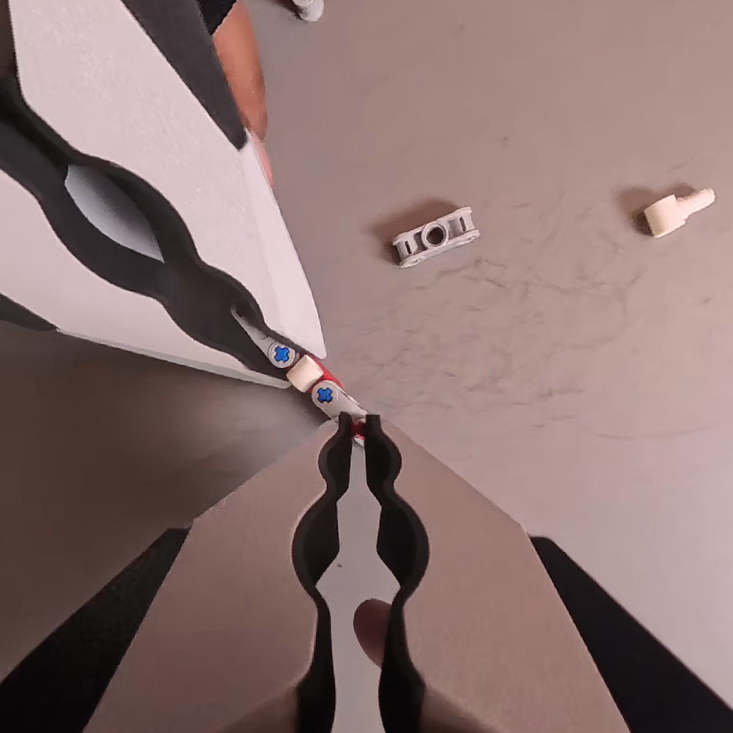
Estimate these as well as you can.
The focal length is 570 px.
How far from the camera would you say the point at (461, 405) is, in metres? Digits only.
0.173
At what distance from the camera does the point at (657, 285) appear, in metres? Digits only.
0.166
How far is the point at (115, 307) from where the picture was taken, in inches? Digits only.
5.5
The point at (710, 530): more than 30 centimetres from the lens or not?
No
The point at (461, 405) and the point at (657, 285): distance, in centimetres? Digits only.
6.2
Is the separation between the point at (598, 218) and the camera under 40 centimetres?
Yes
